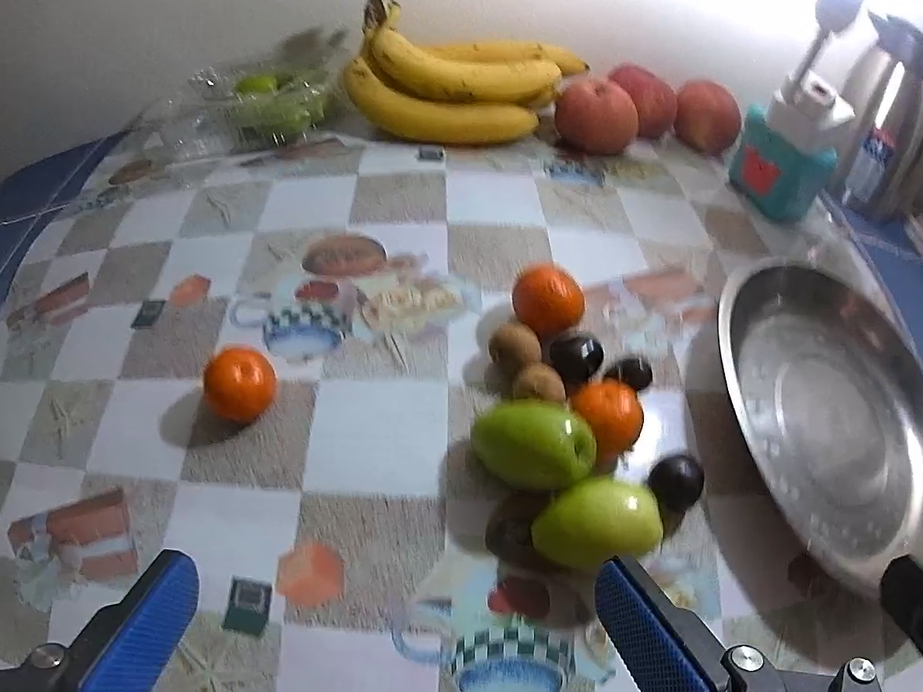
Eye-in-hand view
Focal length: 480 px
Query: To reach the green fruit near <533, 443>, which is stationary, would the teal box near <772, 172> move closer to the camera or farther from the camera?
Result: Closer.
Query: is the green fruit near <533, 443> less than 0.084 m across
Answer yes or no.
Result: Yes.
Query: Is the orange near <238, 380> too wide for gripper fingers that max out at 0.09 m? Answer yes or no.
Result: No.
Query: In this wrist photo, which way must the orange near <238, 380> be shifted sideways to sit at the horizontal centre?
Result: Right.
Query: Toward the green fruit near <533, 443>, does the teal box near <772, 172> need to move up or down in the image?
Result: Down.
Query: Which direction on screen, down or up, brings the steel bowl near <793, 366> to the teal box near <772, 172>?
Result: Up.
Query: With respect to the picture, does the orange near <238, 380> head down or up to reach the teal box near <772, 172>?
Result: Up.
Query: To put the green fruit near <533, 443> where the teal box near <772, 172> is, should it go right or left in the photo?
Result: Right.
